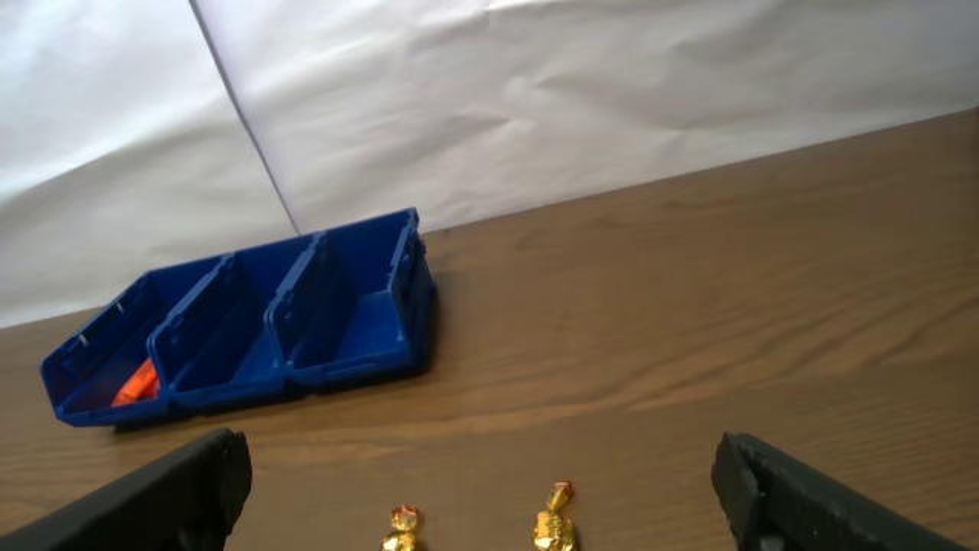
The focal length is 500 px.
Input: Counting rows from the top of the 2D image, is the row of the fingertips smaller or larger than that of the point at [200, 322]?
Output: larger
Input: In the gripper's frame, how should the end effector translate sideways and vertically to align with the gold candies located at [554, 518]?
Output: 3.2 centimetres to the right, then 15.0 centimetres down
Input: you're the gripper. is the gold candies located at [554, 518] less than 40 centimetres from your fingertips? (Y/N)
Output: Y
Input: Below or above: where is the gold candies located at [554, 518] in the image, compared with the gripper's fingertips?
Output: below
